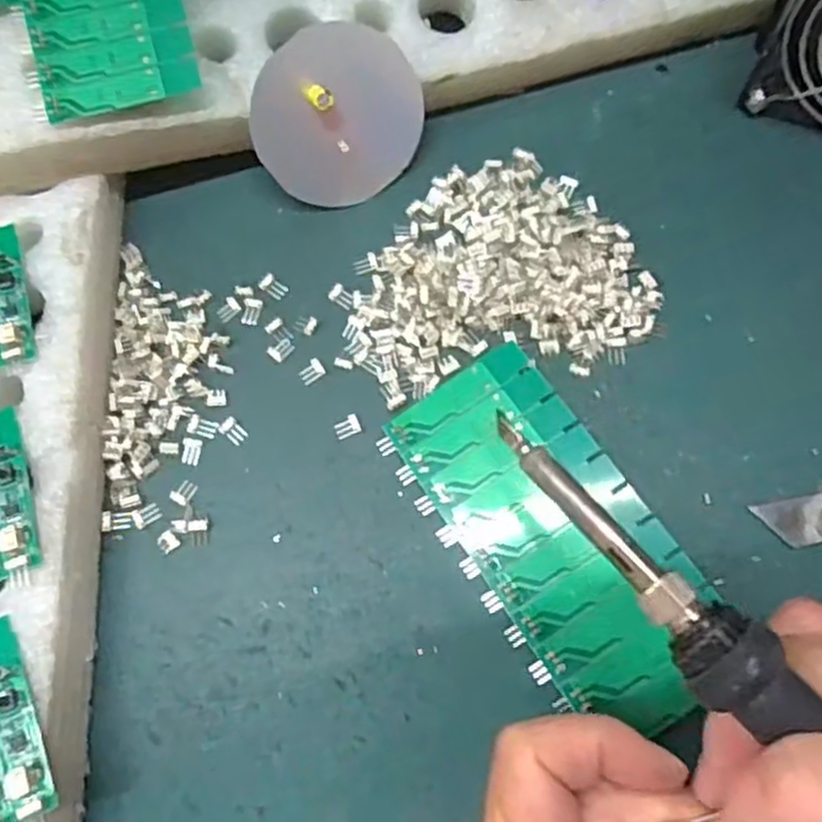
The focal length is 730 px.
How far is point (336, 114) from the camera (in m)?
0.319
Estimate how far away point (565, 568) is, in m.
0.263
